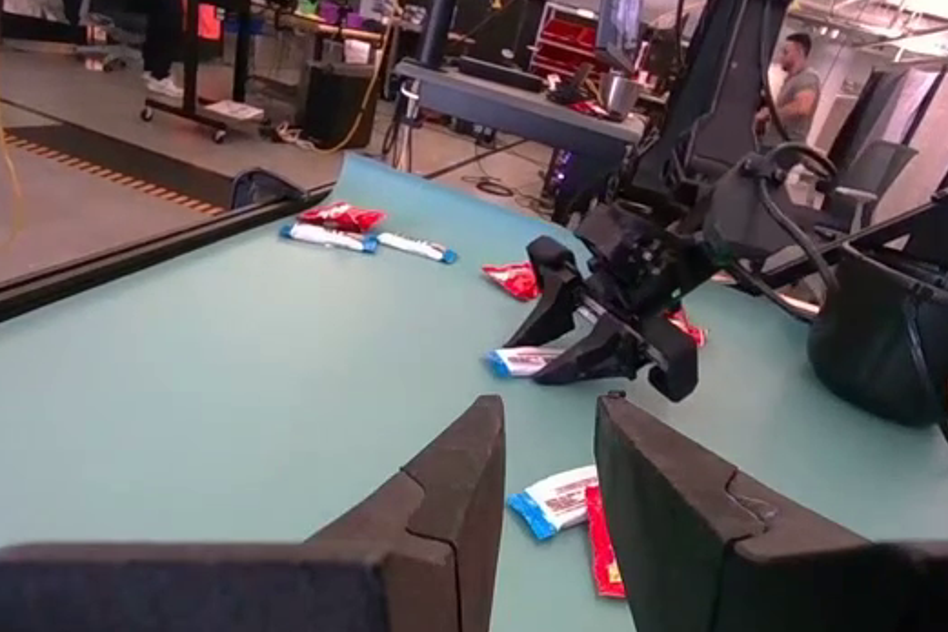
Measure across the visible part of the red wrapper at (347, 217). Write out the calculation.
True size ≈ 8.2 cm
Edges: (307, 209), (379, 224)
Size in the image = sqrt((379 - 307)^2 + (224 - 209)^2) = 74 px
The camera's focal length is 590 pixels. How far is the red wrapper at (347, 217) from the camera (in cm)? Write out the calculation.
Distance from the camera = focal length * true size / size in the image = 590 * 8.2 / 74 = 65.4 cm
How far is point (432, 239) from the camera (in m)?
0.681
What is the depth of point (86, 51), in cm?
452.0
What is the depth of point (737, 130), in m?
0.505
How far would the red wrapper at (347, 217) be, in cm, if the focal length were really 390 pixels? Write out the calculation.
Distance from the camera = focal length * true size / size in the image = 390 * 8.2 / 74 = 43.2 cm
